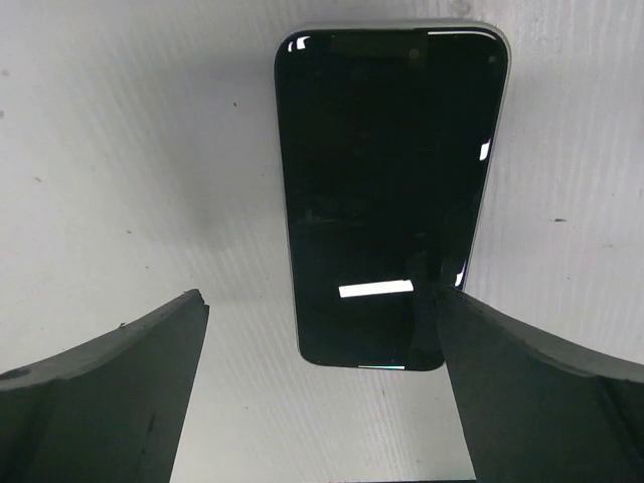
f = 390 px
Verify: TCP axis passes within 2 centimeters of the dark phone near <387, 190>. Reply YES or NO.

NO

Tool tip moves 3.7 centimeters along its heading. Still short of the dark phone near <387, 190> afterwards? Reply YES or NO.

NO

